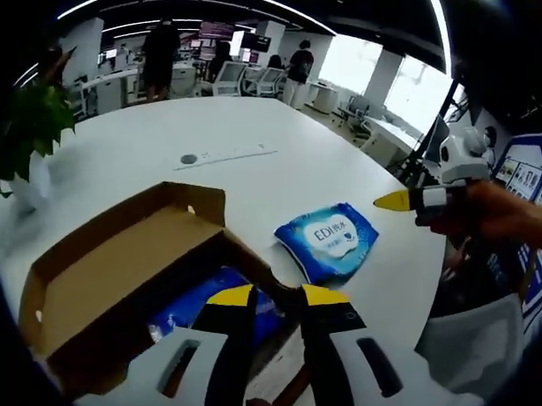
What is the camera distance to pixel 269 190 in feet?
1.271

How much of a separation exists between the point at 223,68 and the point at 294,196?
2247mm

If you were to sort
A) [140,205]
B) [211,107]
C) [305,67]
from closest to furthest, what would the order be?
1. [140,205]
2. [211,107]
3. [305,67]

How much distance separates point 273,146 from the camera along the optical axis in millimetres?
541

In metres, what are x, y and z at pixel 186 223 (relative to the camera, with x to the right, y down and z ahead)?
(-0.101, 0.024, 0.205)

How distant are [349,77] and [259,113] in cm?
499.2

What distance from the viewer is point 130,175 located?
319 mm

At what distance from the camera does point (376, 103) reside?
12.378ft

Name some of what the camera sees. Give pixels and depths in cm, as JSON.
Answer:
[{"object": "inset socket strip", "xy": [226, 155], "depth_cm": 44.6}]

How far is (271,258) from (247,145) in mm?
346

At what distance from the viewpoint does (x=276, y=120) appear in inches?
28.95

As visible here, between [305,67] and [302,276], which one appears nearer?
[302,276]

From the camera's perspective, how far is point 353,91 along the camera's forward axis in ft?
13.224

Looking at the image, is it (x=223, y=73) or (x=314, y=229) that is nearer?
(x=314, y=229)

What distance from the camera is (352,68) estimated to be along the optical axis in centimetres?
381.5

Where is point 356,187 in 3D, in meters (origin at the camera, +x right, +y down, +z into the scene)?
(0.243, -0.046, 0.491)

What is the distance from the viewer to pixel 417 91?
286.0 centimetres

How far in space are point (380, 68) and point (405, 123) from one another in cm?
165.4
